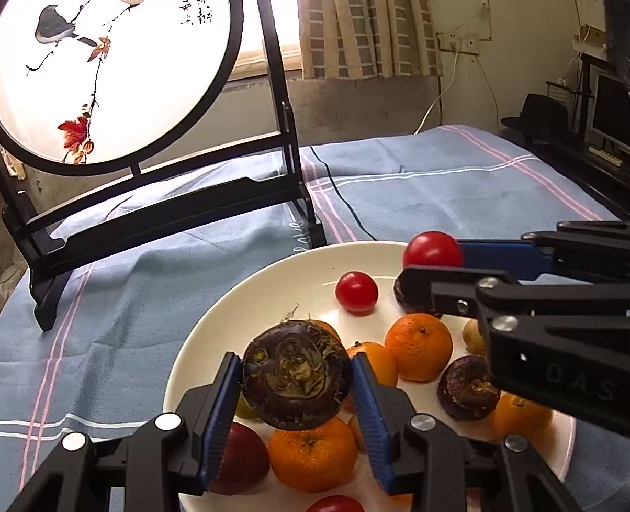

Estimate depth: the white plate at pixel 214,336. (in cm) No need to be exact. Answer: 21 centimeters or so.
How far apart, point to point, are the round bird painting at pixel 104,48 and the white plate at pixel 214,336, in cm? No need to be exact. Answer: My estimate is 30 centimeters.
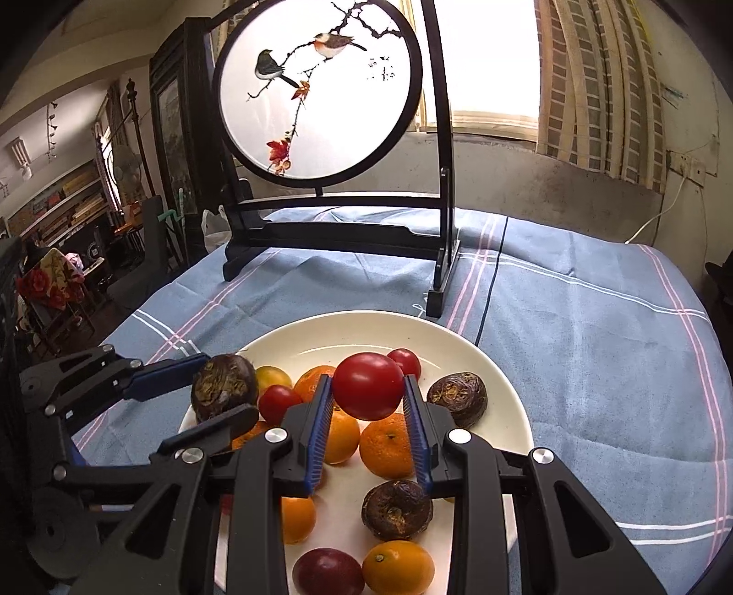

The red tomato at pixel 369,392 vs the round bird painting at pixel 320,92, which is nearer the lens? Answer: The red tomato is the nearer one.
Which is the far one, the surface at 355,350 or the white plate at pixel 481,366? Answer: Probably the surface at 355,350.
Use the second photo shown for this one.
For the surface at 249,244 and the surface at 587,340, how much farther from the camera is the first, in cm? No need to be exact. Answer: Something like 22 centimeters.
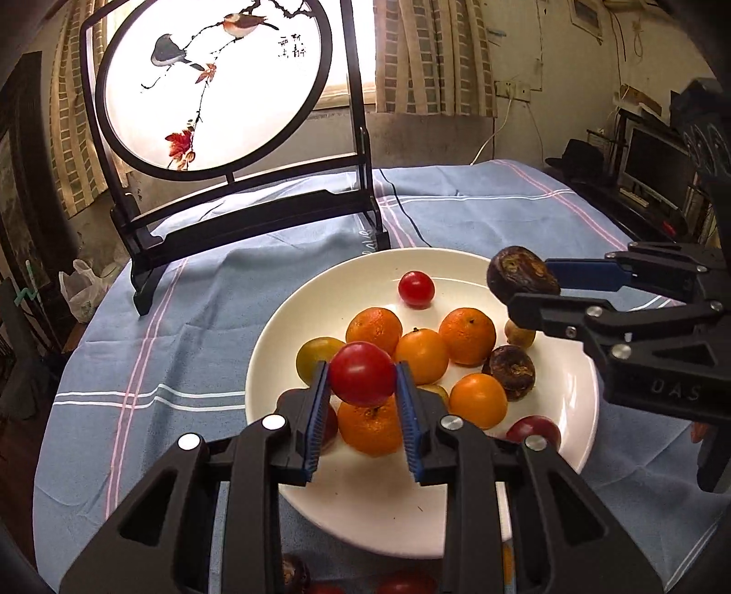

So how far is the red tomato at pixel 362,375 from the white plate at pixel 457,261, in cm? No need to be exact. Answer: Just about 19 centimeters.
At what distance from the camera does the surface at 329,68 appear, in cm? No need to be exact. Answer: It's about 25 centimeters away.
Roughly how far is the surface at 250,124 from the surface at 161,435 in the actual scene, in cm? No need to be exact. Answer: It's about 33 centimeters.
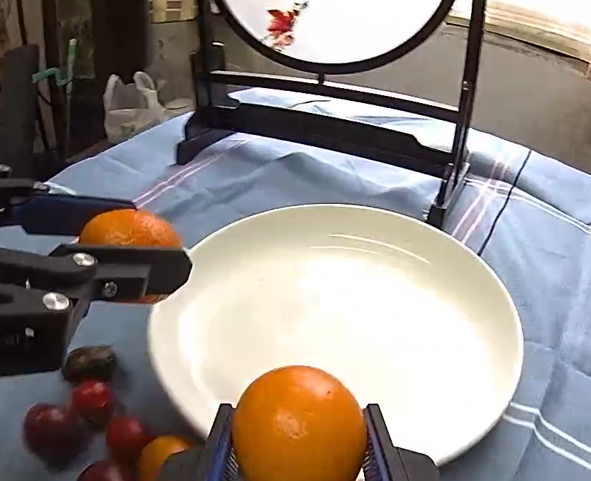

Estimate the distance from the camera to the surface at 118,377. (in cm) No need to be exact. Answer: The camera is 28 centimeters from the surface at 118,377.
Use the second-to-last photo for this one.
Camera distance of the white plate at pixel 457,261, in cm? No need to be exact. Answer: It's 26 centimeters away.
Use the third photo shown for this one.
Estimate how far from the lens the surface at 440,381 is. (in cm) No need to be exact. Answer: 19 centimeters, roughly.
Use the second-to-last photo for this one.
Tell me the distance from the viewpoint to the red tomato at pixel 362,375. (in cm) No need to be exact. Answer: Around 11 centimeters.
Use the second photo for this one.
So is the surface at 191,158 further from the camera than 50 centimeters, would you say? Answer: Yes
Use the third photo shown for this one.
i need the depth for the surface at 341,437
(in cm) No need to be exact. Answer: Its depth is about 17 centimeters.
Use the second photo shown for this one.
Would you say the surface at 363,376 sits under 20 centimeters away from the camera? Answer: Yes
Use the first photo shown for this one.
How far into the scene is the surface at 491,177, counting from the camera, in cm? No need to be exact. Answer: The surface at 491,177 sits about 43 centimeters away.
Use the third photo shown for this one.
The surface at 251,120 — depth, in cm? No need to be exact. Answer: Approximately 26 centimeters.
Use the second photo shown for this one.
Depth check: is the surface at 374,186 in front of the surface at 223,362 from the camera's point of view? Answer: No
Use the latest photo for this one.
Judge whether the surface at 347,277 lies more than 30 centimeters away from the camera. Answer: Yes
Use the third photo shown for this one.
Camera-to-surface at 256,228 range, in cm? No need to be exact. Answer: Roughly 34 centimeters.
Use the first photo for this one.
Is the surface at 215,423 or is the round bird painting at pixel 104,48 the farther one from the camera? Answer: The round bird painting at pixel 104,48 is further away.
